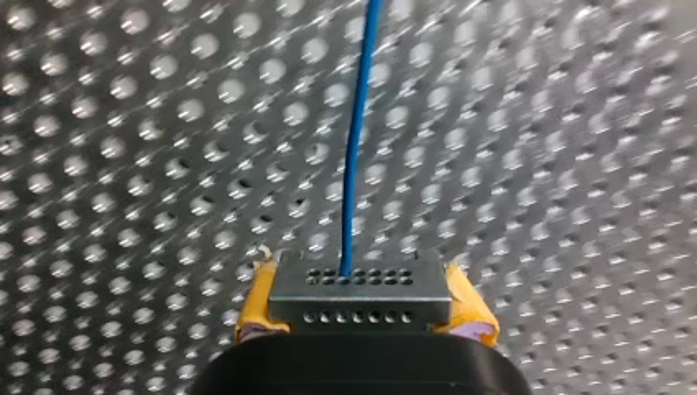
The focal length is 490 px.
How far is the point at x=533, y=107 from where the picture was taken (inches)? 8.5in
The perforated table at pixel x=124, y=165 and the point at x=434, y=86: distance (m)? 0.142m
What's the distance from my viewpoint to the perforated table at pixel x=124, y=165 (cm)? 22.3cm
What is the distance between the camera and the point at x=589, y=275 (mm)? 249mm
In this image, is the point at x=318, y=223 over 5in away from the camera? Yes
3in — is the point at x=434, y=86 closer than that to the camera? No
